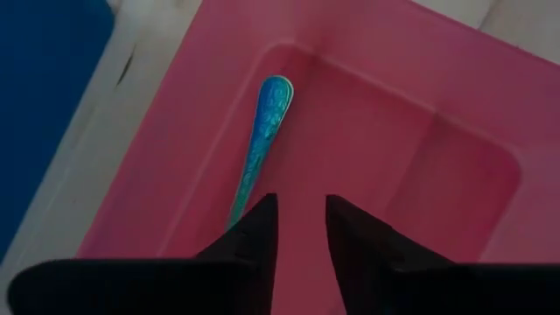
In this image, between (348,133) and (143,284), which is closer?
(143,284)

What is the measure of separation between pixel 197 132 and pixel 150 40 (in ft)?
0.22

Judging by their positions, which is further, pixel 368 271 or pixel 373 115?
pixel 373 115

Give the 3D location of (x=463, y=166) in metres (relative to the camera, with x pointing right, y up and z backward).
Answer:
(0.106, -0.004, -0.164)

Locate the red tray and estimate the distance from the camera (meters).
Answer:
(455,79), 0.166 meters

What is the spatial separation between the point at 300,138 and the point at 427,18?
10.4cm

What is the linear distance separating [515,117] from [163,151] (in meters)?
0.21

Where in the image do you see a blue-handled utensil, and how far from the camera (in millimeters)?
[262, 131], 169 millimeters

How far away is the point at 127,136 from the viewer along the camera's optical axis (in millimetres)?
180

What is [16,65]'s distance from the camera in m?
0.14

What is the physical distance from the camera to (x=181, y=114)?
0.18 m

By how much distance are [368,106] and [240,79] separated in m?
0.08

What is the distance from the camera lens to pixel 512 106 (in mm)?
163

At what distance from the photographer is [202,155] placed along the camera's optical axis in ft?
0.57

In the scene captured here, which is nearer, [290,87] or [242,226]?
[242,226]

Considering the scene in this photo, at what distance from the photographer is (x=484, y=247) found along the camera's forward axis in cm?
16.3

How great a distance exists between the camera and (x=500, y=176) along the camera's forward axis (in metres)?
0.16

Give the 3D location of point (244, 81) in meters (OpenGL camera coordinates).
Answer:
(-0.023, 0.048, -0.175)

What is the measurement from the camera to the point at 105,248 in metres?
0.18
